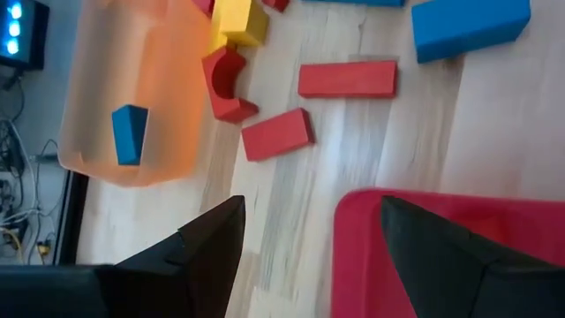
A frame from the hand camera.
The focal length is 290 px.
(1) Quick one: fingertip distance to the red bin located at [371, 257]?
Solution: 12.8 centimeters
(2) What two moves in the plane perpendicular to the gripper's axis would put the TCP in line with the blue block located at [466, 25]?
Solution: right 10.1 centimeters and up 7.5 centimeters
(3) Determine the axial distance between the fingertips and the blue block located at [466, 25].
Solution: 9.6 centimeters
